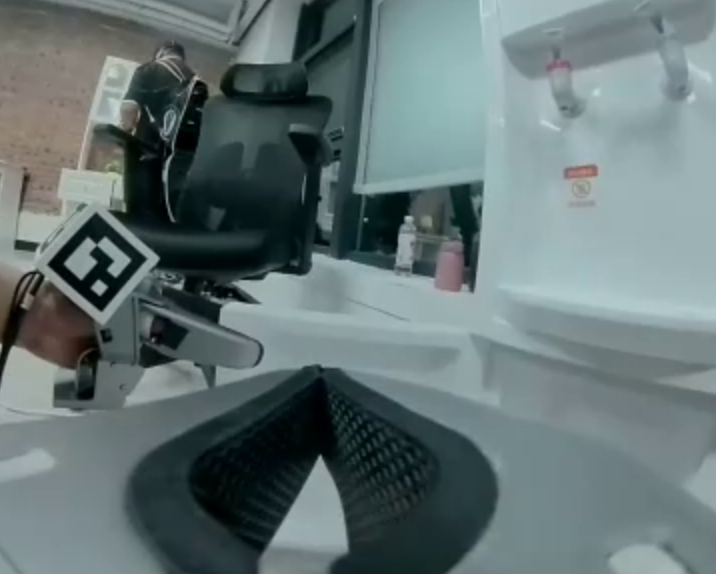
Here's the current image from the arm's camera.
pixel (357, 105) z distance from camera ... 1348 mm
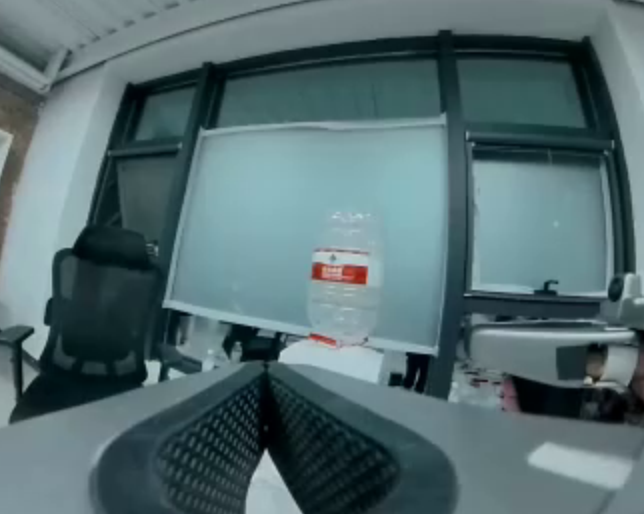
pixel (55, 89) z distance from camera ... 1846 mm
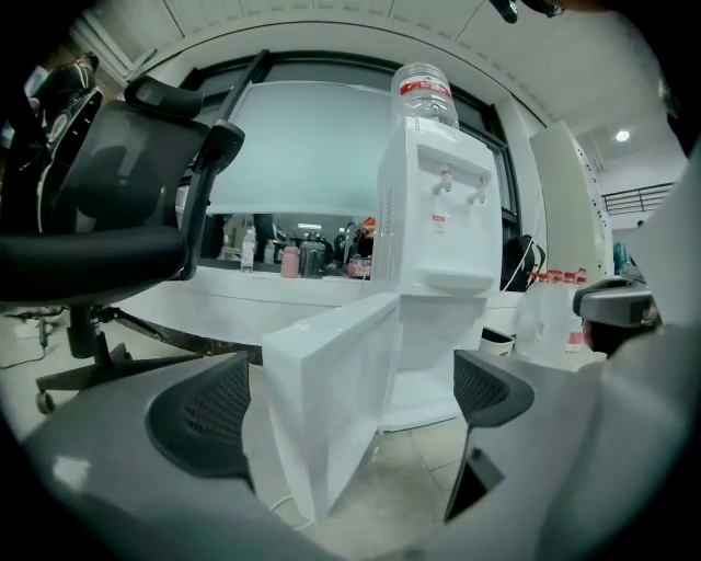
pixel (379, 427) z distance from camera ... 328 mm
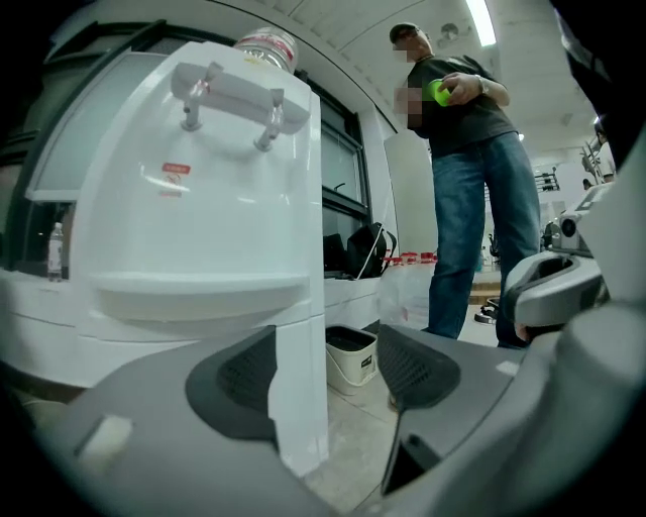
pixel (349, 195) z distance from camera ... 1395 mm
